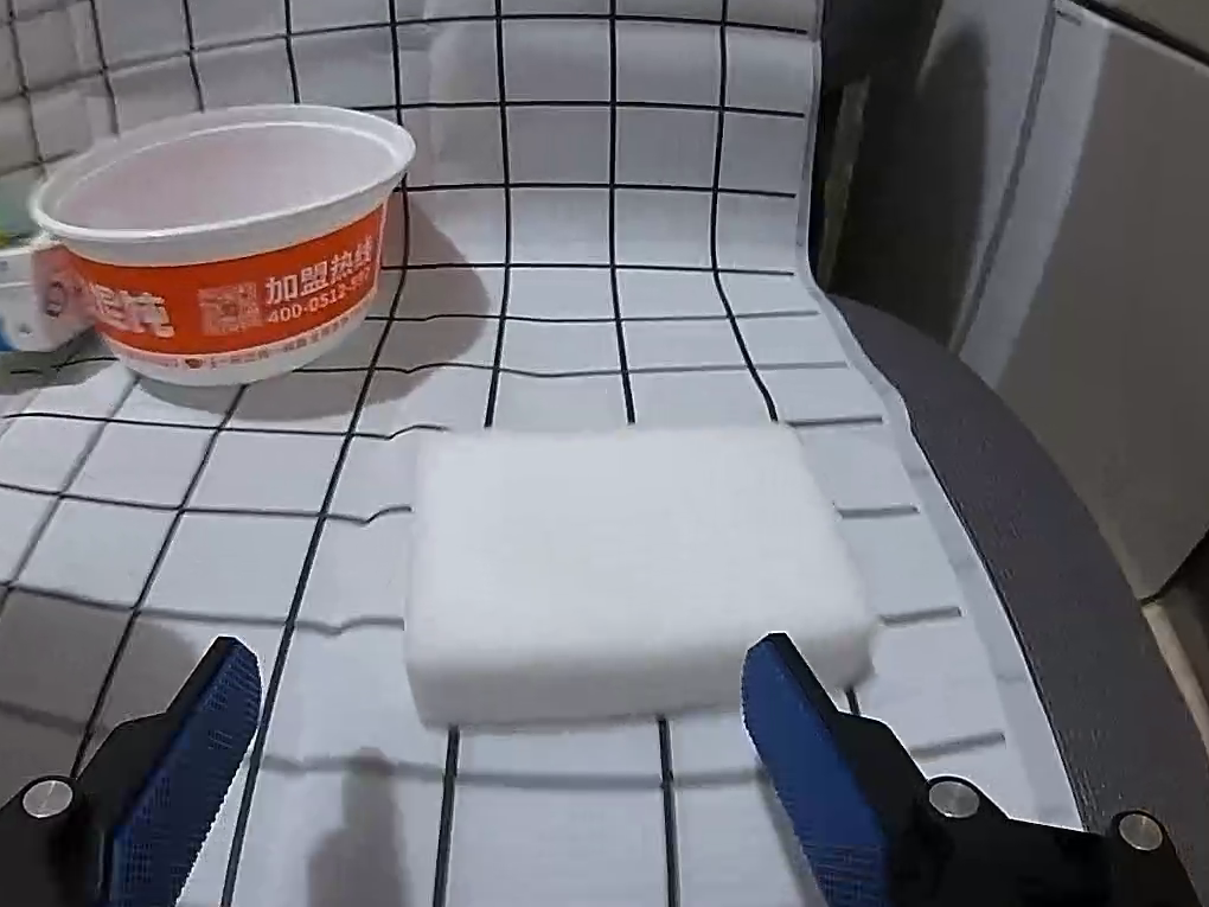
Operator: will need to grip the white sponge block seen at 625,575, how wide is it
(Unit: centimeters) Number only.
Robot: 7.0
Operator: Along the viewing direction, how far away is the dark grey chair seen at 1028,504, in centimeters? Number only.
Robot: 19.1
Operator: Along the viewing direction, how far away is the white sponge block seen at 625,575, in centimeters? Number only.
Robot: 15.0
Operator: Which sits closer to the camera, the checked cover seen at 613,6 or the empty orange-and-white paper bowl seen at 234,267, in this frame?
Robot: empty orange-and-white paper bowl
